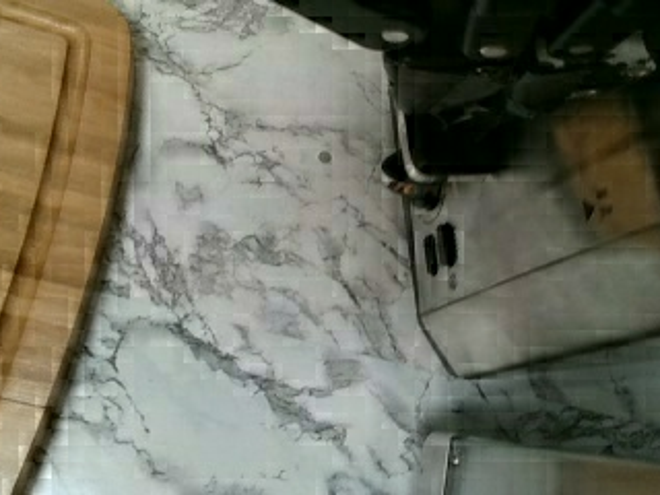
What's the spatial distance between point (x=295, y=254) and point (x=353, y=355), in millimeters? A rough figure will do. 51
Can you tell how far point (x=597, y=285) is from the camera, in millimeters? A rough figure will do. 159
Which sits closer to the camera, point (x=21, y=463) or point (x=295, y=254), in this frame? point (x=21, y=463)
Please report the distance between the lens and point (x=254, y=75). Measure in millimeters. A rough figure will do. 300
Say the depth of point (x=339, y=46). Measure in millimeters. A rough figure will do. 314
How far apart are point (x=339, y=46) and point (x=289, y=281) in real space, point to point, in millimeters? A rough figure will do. 121
